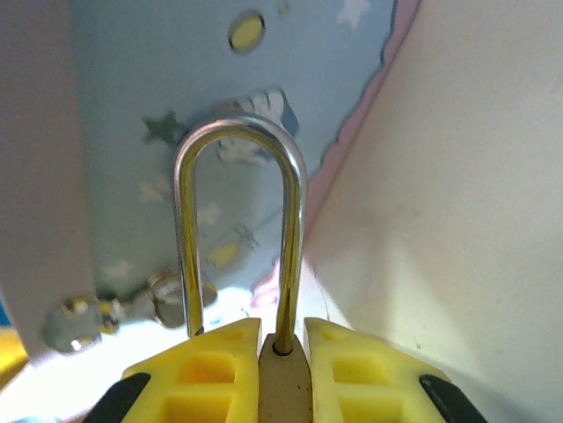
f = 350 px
* **nearer the camera, the padlock seen at <283, 383> or the point at <328, 309>:** padlock seen at <283, 383>
* **the point at <175, 348> distance from lens (millimeters):** 74
* **distance camera to the point at <508, 326> (millimeters):** 61
* **direct distance the padlock seen at <283, 383>–the point at <297, 407> (millimeters):** 6
* **camera range to the point at <297, 407> (millimeters):** 66
